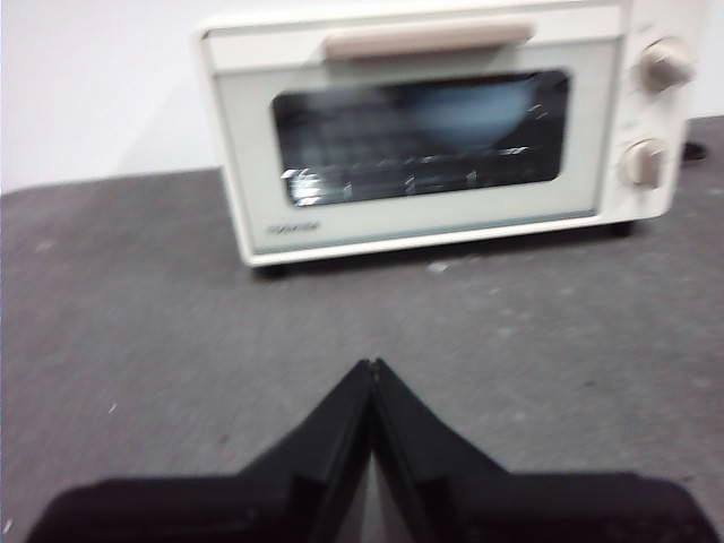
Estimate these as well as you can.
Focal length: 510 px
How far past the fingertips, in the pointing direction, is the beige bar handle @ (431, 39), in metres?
0.250
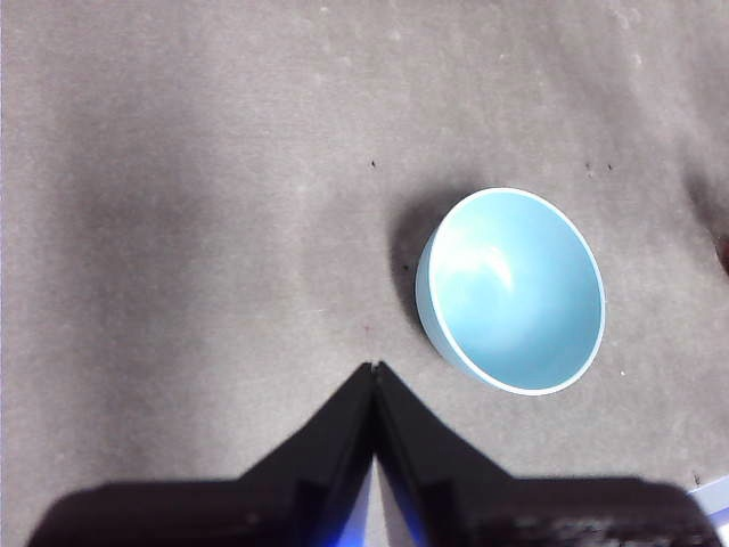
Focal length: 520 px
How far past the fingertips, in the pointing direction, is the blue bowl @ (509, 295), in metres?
0.215
